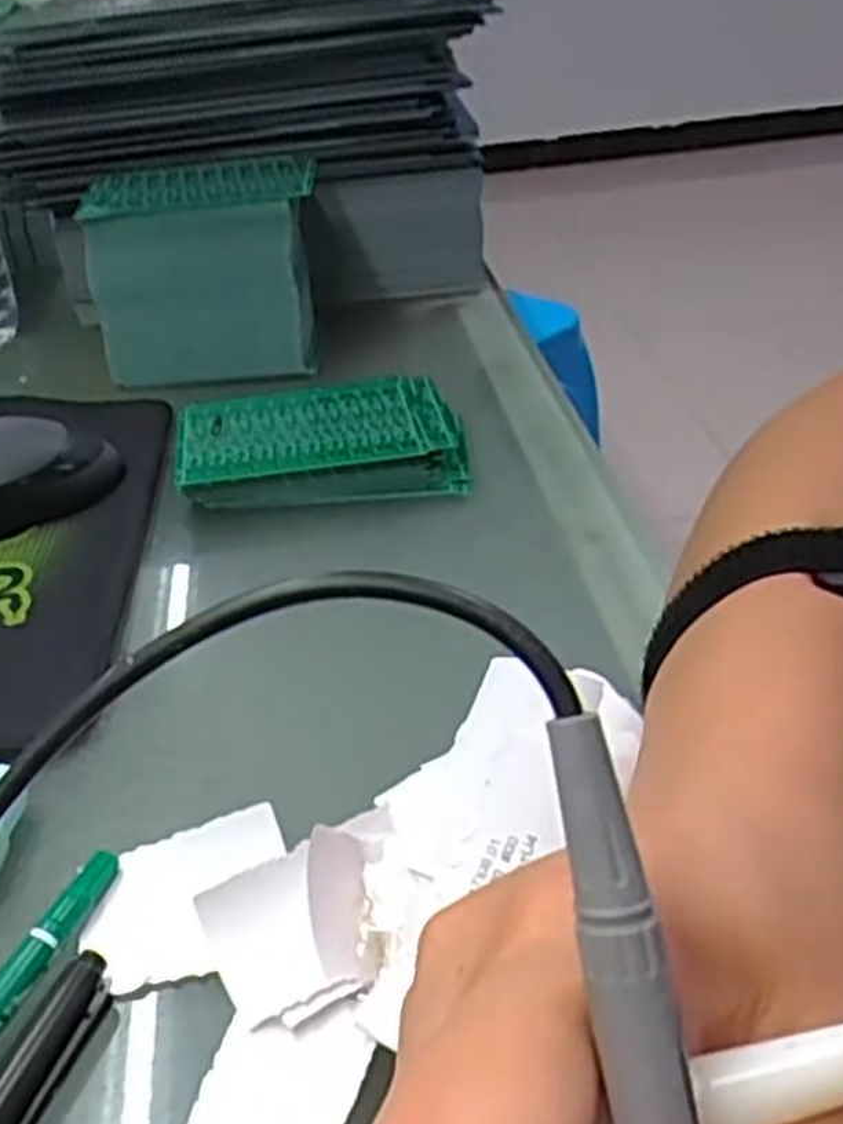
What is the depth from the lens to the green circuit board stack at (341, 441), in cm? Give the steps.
Edges: (175, 453), (463, 434)
Real size across the line of sight ~ 12.4 cm
Size in pixels = sqrt((463 - 175)**2 + (453 - 434)**2) = 289 px
Focal length ~ 1050 px
Distance from the camera = focal length * real size / size in pixels = 1050 * 12.4 / 289 = 45.1 cm
